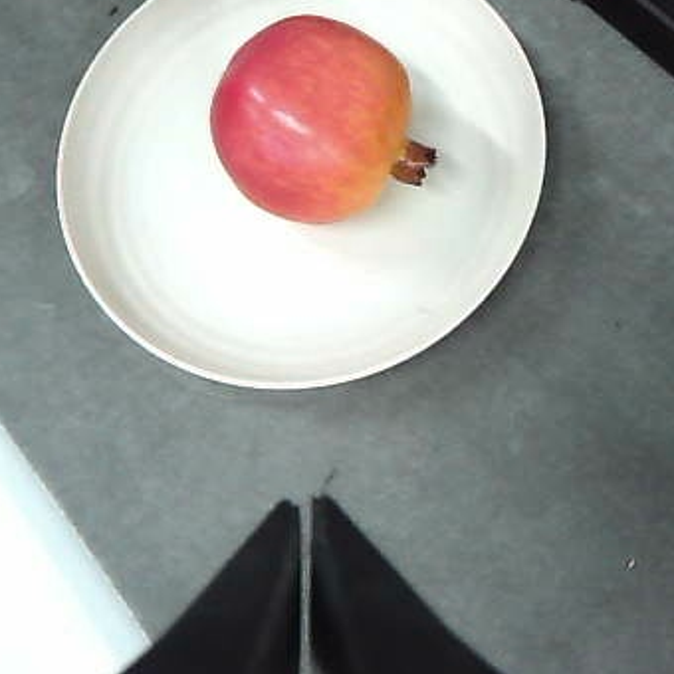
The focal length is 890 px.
Determine the bigger item in real life: the white plate at (242, 296) or the pomegranate. Answer: the white plate
To be placed on the pomegranate, does the white plate at (242, 296) have to go down or up in the frame? Answer: up
